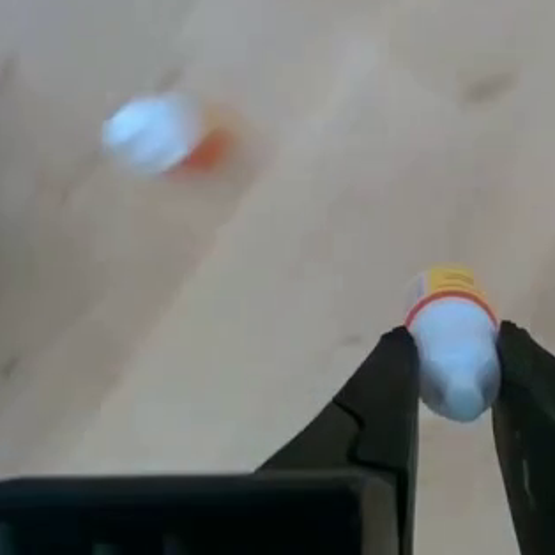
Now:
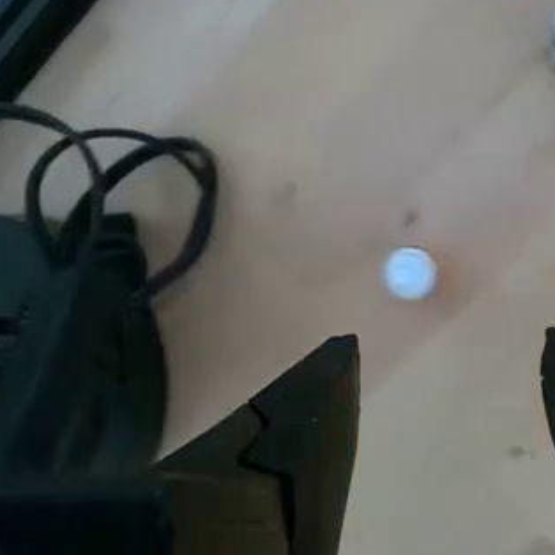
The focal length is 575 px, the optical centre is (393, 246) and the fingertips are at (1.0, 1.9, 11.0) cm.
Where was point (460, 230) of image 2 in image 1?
[232, 87]
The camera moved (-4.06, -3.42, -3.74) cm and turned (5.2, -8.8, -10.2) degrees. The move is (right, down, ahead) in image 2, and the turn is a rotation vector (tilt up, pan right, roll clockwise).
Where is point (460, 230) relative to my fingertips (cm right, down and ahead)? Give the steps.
Match in image 1: (232, 87)
Lens distortion: small
Without the rotation = (232, 87) rotated by (-5.2, 8.8, 10.2) degrees = (350, 128)
Shift in x = 350 − 460 = -110 px
Pixels from centre = 350 − 393 = -43 px
Depth = (focal length × move right − pixels from centre × move ahead) ÷ shift = (575 × (-4.06) − (-43) × (-3.74)) ÷ (-110) = (-2334.5 − 160.82) ÷ (-110) = -2495.32 ÷ (-110) = 22.7 cm
Right of the camera = (x − centre x) × depth ÷ focal length = (460 − 393) × 22.7 ÷ 575 = 2.6 cm
Down from the camera = (y − centre y) × depth ÷ focal length = (230 − 246) × 22.7 ÷ 575 = -0.6 cm
Offset = (right, down, depth) − fingertips = (2.6, -0.6, 22.7) − (1.0, 1.9, 11.0) = (1.6, -2.5, 11.7) cm
Is that point where the fingertips would close? no
